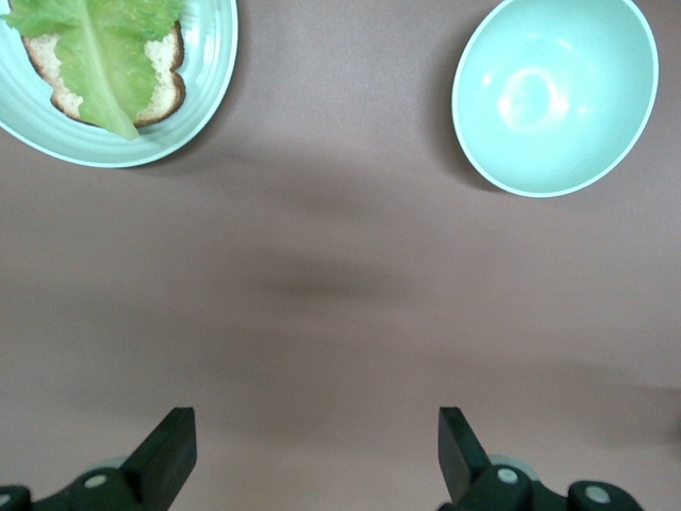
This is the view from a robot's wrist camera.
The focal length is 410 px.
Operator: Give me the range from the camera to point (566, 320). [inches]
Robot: 15.2 inches.
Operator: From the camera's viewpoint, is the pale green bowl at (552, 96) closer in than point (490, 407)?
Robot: Yes.
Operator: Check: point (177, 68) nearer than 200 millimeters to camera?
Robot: No.
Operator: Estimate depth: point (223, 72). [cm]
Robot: 29.0 centimeters.
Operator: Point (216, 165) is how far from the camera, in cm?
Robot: 32.5 centimeters.
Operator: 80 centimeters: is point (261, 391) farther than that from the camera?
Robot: No.
